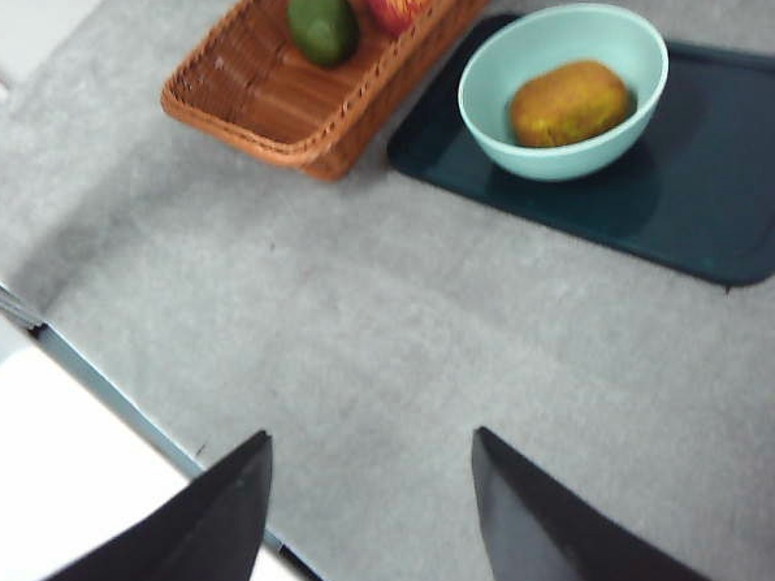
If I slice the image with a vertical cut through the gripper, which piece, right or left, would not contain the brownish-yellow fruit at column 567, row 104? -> left
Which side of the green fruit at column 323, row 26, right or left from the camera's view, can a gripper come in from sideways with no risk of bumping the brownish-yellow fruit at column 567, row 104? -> left
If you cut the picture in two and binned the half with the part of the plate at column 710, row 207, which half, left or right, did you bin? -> right
